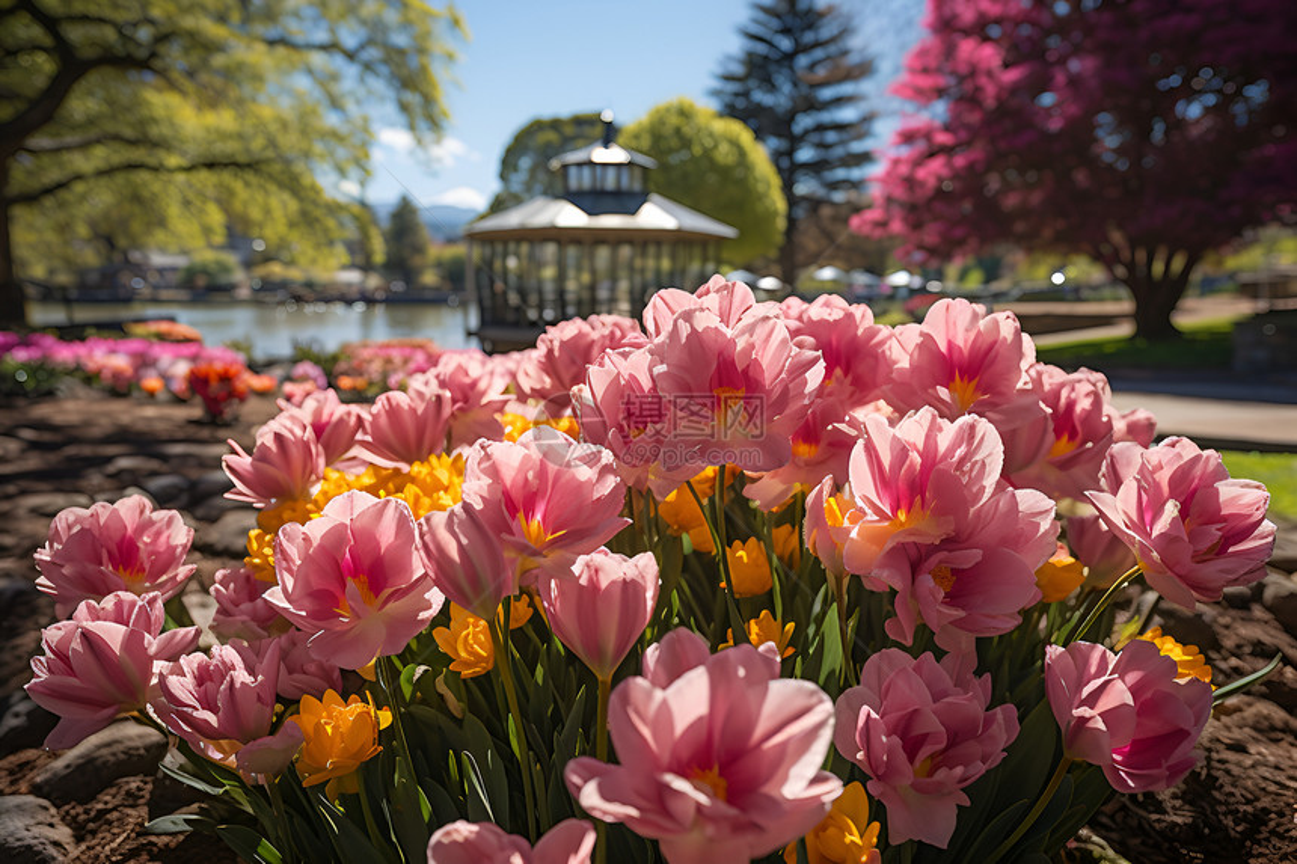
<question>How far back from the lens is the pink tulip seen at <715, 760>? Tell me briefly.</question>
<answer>436 mm.</answer>
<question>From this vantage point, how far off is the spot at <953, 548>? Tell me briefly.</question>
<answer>The spot at <953, 548> sits about 496 mm away.</answer>
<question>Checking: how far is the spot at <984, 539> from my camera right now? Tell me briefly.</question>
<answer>I'd estimate 493 mm.</answer>
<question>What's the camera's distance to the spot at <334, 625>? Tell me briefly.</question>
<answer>Estimated at 494 mm.</answer>
